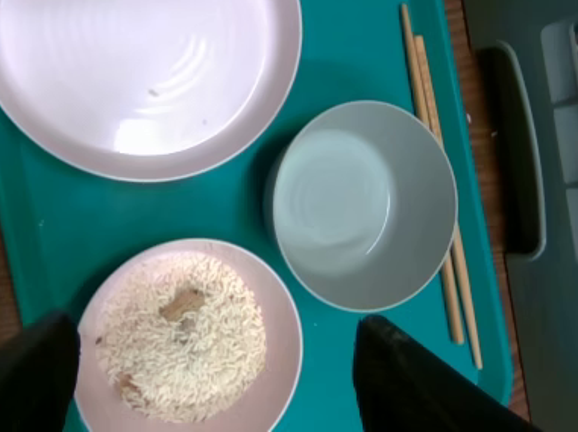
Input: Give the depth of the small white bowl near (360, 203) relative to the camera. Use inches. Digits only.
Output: 12.9
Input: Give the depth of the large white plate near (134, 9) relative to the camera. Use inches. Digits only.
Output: 11.4
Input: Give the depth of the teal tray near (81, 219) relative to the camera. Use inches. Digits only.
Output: 11.1
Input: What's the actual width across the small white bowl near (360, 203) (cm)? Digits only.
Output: 11.6
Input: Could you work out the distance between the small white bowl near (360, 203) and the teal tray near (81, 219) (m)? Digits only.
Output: 0.178
